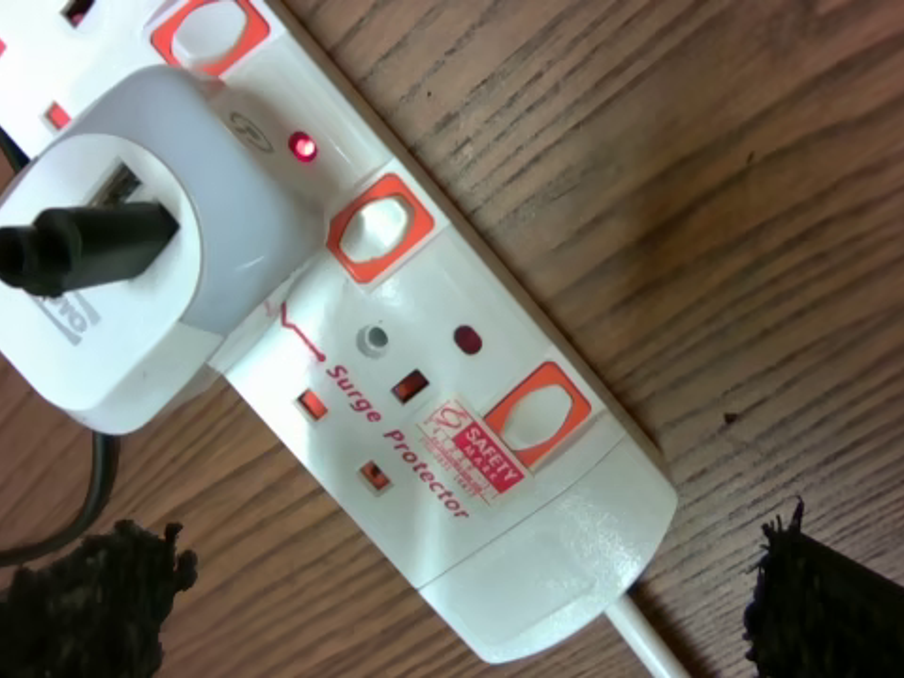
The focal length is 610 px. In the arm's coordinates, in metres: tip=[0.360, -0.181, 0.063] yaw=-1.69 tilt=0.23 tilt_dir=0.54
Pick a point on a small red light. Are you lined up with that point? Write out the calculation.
Small red light: at (306, 149)
Where the gripper would land: (498, 441)
Offset right in the picture: about -0.043 m
Offset up in the picture: about 0.063 m
Picture right, in the arm's axes = (cos(yaw), sin(yaw)) = (cos(-1.69), sin(-1.69)) = (-0.119, -0.993)
Picture up, in the arm's axes = (-sin(yaw), cos(yaw)) = (0.993, -0.119)
Move = offset right * picture right + offset up * picture up = -0.043 * (-0.119, -0.993) + 0.063 * (0.993, -0.119) = (0.068, 0.035) m
New position = tip + move = (0.360, -0.181) + (0.068, 0.035) = (0.428, -0.146) m
Length of the move = sqrt(0.068^2 + 0.035^2) = 0.076 m
Lined up (within 0.02 m)? 0.076 >= 0.02, so no
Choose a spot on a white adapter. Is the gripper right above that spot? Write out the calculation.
White adapter: at (112, 345)
Where the gripper would land: (498, 441)
Offset right in the picture: about -0.068 m
Offset up in the picture: about 0.028 m
Picture right, in the arm's axes = (cos(yaw), sin(yaw)) = (cos(-1.69), sin(-1.69)) = (-0.119, -0.993)
Picture up, in the arm's axes = (-sin(yaw), cos(yaw)) = (0.993, -0.119)
Move = offset right * picture right + offset up * picture up = -0.068 * (-0.119, -0.993) + 0.028 * (0.993, -0.119) = (0.036, 0.064) m
New position = tip + move = (0.360, -0.181) + (0.036, 0.064) = (0.396, -0.117) m
Length of the move = sqrt(0.036^2 + 0.064^2) = 0.073 m
Lined up (within 0.02 m)? 0.073 >= 0.02, so no
